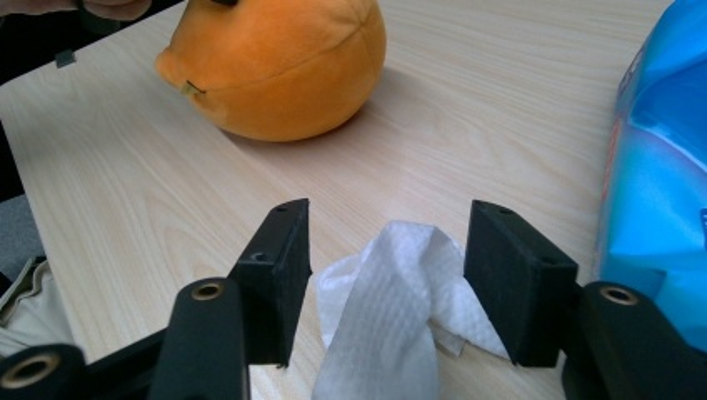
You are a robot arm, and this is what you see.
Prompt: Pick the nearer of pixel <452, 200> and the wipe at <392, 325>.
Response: The wipe at <392, 325>

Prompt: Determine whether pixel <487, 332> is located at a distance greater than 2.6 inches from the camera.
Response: Yes

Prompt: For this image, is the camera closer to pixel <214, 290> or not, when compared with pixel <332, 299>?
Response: Yes

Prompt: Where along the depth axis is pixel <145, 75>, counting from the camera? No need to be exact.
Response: Approx. 15 inches

